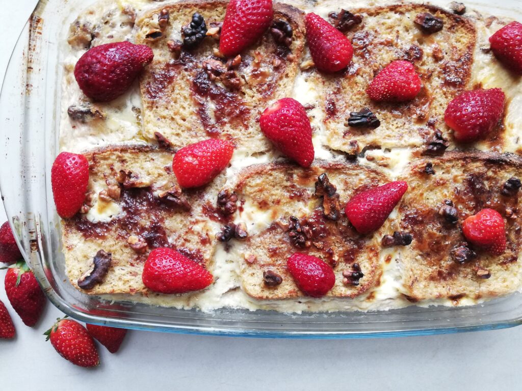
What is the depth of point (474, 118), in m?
0.247
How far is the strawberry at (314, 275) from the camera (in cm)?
25.2
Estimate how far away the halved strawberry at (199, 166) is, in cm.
26.2
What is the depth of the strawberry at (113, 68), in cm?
26.6
